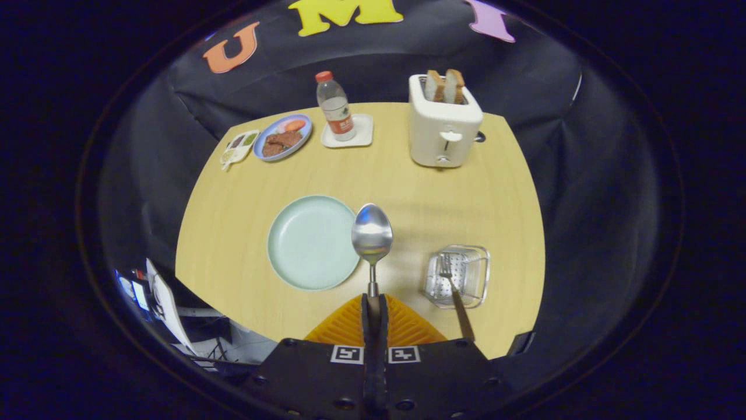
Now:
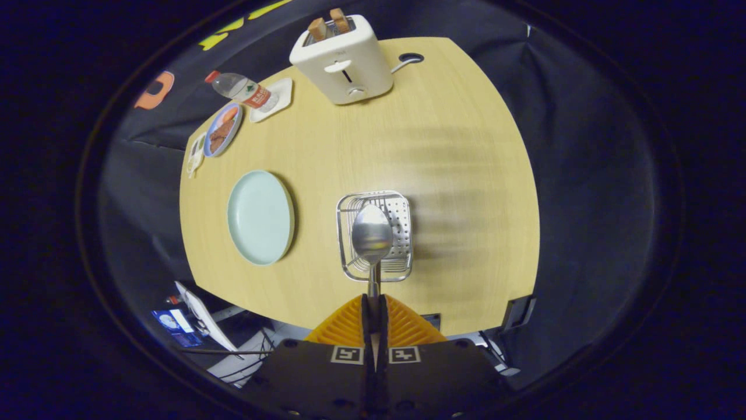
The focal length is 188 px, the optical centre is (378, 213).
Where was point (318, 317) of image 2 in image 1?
hidden
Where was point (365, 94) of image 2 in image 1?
[447, 164]
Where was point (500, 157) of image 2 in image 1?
[525, 233]
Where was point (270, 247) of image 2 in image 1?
[314, 273]
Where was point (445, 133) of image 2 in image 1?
[493, 210]
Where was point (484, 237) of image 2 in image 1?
[505, 290]
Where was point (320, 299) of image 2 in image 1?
hidden
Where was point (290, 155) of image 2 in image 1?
[364, 194]
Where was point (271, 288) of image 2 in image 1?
[293, 313]
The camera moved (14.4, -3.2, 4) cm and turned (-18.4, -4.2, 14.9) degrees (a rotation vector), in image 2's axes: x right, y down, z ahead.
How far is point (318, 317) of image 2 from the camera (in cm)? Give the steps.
In image 1: hidden, so can't triangulate
Estimated depth ≈ 32.2 cm
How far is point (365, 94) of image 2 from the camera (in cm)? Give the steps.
In image 1: (447, 164)
Lens distortion: too large to triangulate
Estimated depth ≈ 25.9 cm
